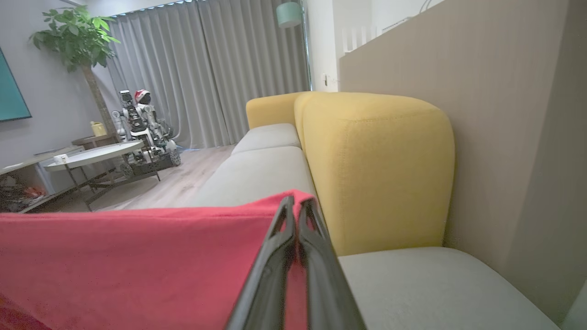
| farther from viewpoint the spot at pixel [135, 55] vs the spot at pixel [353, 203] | The spot at pixel [135, 55]. |
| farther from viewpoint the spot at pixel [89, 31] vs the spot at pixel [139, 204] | The spot at pixel [89, 31]. |
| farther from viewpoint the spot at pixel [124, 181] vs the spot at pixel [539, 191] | The spot at pixel [124, 181]. |
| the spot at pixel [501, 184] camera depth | 0.42 m. |
